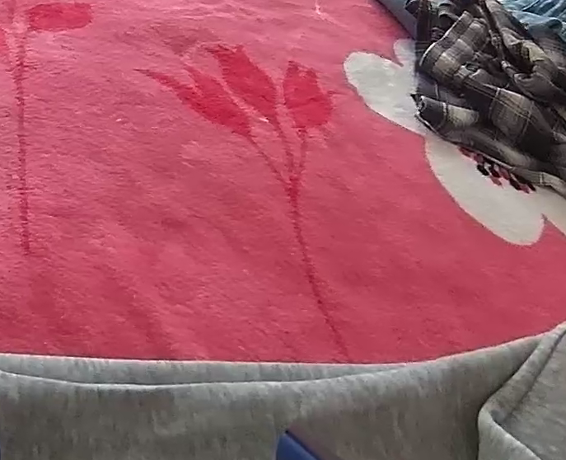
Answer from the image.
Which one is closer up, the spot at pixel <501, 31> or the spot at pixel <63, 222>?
The spot at pixel <63, 222>.

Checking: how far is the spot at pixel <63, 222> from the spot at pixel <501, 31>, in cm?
~41.2 cm.

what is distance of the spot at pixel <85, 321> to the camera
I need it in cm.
~21.7 cm.

